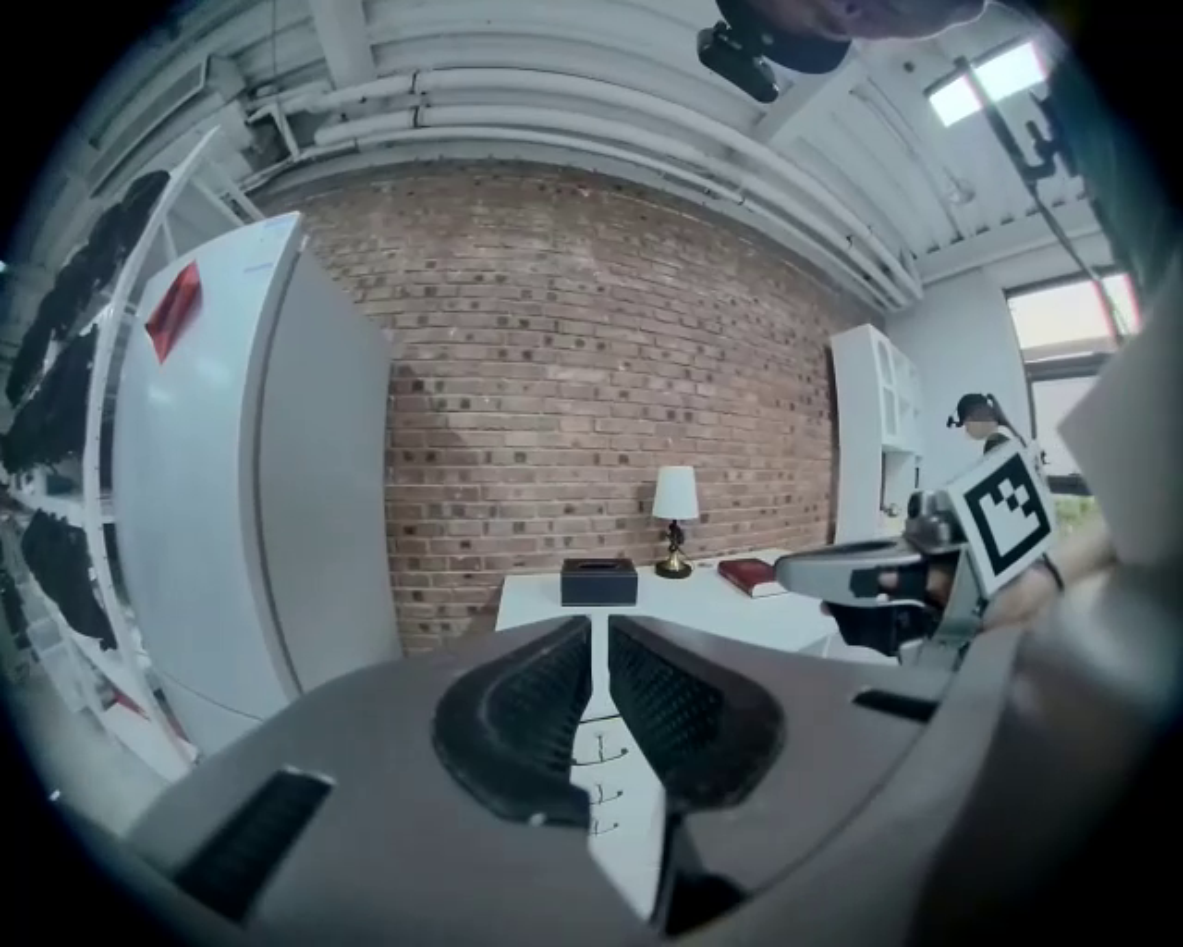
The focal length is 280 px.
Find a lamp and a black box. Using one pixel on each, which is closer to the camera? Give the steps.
Lamp: at (675, 502), depth ≈ 86.5 cm
Black box: at (585, 579), depth ≈ 68.3 cm
Compare the depths: 68.3 < 86.5
Closer: black box
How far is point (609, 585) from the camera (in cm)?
68.7
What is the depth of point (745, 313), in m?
1.125
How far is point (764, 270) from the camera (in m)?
1.166
